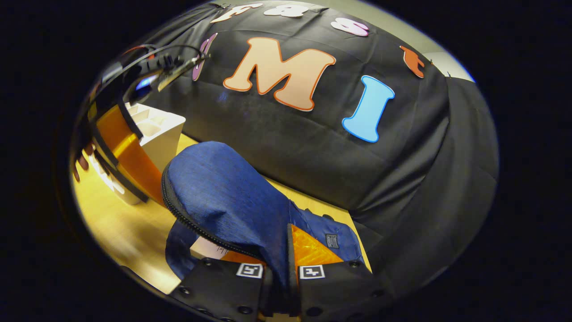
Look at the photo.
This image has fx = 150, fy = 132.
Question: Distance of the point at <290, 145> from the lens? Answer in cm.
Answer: 52.2

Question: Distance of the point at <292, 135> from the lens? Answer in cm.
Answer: 51.0

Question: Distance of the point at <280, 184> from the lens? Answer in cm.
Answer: 56.4

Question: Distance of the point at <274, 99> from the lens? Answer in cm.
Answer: 47.3

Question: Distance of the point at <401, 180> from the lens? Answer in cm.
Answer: 52.0

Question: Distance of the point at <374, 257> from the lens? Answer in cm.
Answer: 55.2

